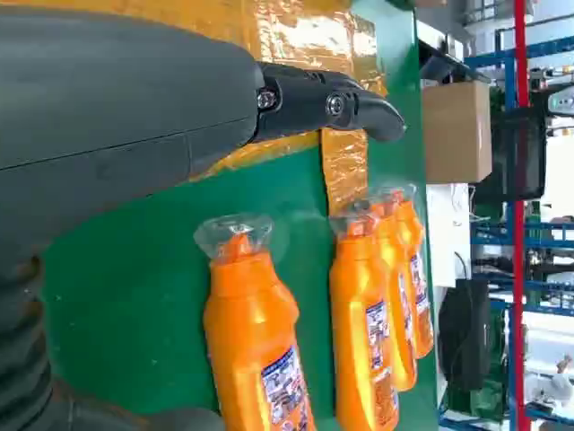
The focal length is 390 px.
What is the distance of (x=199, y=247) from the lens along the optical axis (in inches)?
12.41

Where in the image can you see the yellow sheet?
[311, 35]

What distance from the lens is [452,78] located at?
815 millimetres

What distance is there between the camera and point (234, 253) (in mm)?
299

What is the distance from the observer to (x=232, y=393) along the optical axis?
300 millimetres

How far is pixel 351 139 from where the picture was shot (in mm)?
511

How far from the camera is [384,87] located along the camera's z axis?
24.48 inches

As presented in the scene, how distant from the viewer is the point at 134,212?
267 millimetres

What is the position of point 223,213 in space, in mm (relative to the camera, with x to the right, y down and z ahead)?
(-54, -2, 337)

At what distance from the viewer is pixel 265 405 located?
0.990ft
